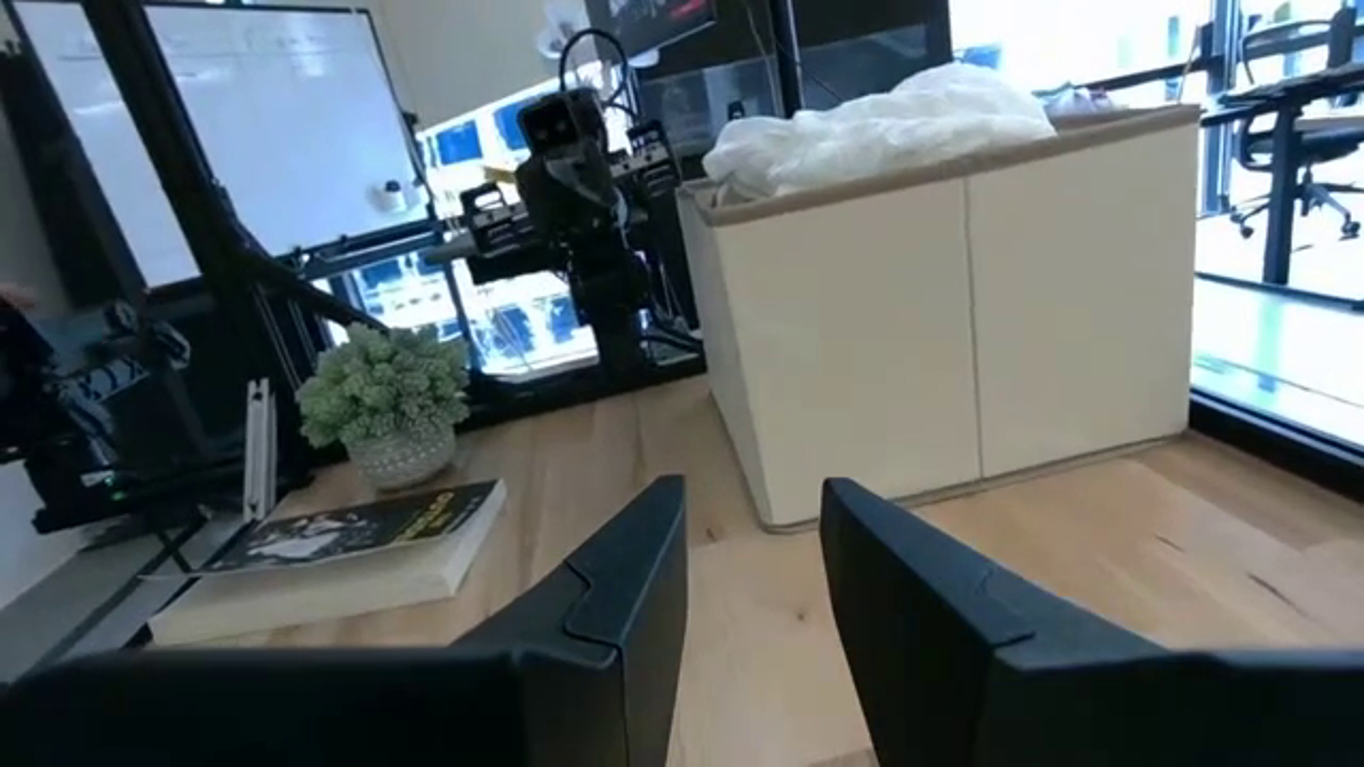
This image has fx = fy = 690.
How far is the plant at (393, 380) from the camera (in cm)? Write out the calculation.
True size ≈ 14.4 cm
Endpoints: (302, 388), (468, 374)
Size in pixels = √((468 − 302)² + (388 − 374)²) = 167 px
Distance = focal length × true size / size in pixels = 690 × 14.4 / 167 = 59.5 cm
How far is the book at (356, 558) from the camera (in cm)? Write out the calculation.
True size ≈ 21.8 cm
Endpoints: (188, 590), (486, 535)
Size in pixels = √((486 − 188)² + (590 − 535)²) = 303 px
Distance = focal length × true size / size in pixels = 690 × 21.8 / 303 = 49.6 cm
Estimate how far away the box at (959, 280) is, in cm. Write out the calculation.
True size ≈ 20.6 cm
Endpoints: (939, 165), (993, 476)
Size in pixels = √((993 − 939)² + (476 − 165)²) = 316 px
Distance = focal length × true size / size in pixels = 690 × 20.6 / 316 = 45.0 cm
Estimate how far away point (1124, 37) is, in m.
3.72
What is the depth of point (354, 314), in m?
0.73
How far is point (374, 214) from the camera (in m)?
3.45
